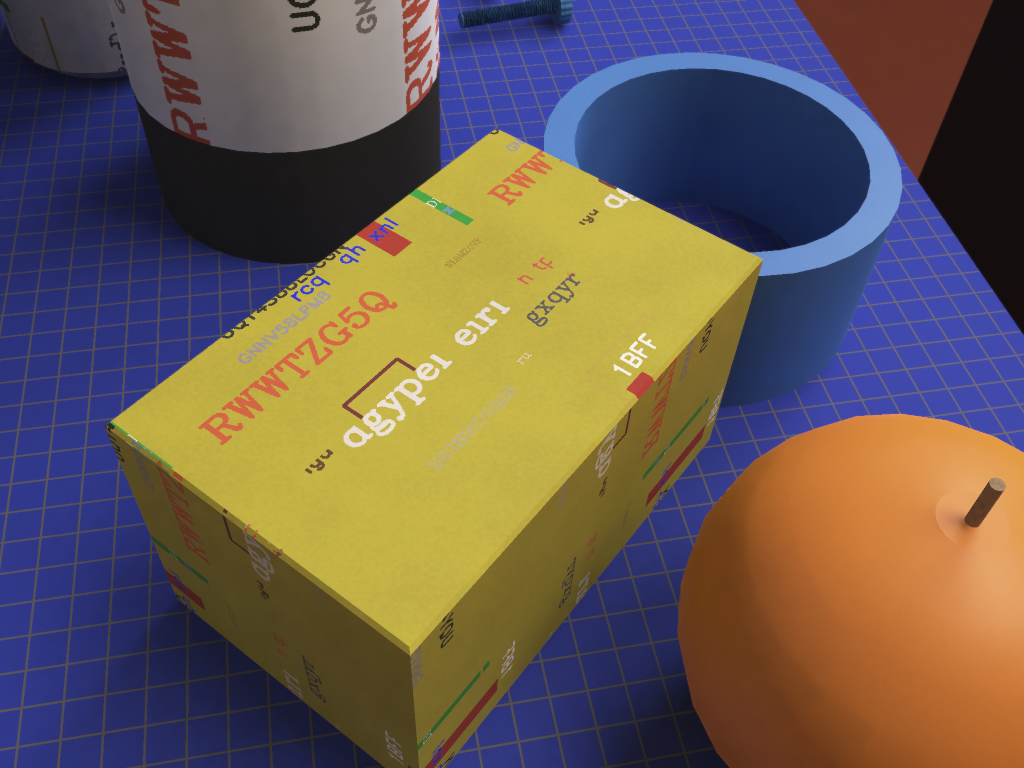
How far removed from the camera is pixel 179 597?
0.232 meters

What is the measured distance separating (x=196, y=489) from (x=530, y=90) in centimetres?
23.3

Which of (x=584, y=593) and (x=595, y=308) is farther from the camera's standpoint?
(x=584, y=593)

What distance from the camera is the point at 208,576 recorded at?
205 mm

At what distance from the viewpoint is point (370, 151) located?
28.7cm

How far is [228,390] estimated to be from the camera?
0.629 feet

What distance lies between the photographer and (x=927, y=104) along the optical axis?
4.748ft

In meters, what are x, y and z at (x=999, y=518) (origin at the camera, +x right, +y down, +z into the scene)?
(0.078, 0.021, 0.167)

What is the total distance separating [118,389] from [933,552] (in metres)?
0.203

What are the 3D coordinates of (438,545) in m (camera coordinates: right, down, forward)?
(-0.012, 0.027, 0.172)

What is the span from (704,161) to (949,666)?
7.71 inches

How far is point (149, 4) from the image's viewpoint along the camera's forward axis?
0.821ft

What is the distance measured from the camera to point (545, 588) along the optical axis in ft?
0.679

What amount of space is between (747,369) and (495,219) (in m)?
0.082

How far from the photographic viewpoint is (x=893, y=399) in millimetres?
281

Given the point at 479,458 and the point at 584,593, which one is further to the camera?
the point at 584,593
